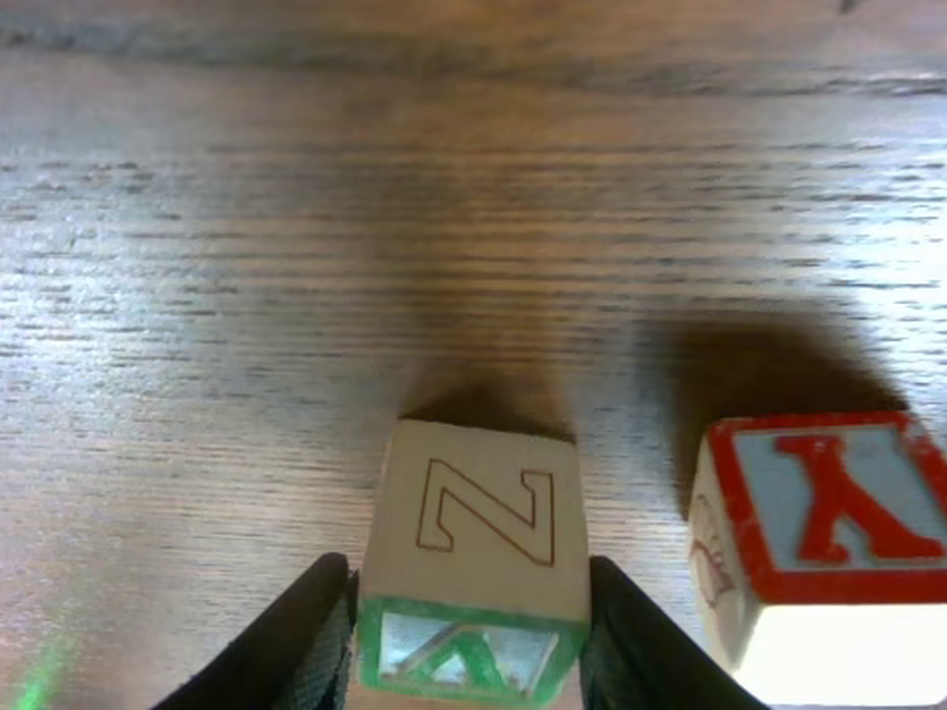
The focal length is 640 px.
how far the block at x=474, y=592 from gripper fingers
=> about 17 millimeters
